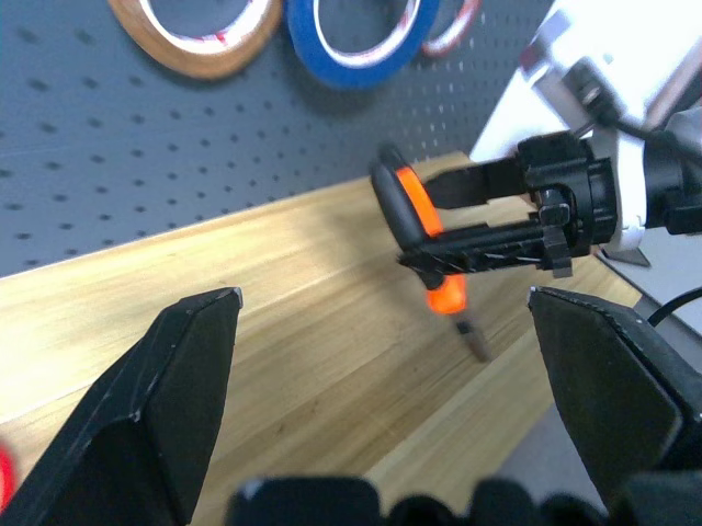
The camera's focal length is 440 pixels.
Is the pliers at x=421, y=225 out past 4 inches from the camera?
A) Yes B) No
A
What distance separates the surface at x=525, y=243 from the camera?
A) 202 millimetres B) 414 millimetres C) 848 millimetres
A
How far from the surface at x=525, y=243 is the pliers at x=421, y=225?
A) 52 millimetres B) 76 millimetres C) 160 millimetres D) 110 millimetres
A
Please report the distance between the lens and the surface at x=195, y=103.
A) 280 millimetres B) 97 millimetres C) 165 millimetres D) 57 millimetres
A
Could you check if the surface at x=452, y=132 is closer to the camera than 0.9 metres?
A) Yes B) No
A
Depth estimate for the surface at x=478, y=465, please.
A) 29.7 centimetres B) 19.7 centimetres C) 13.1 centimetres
A
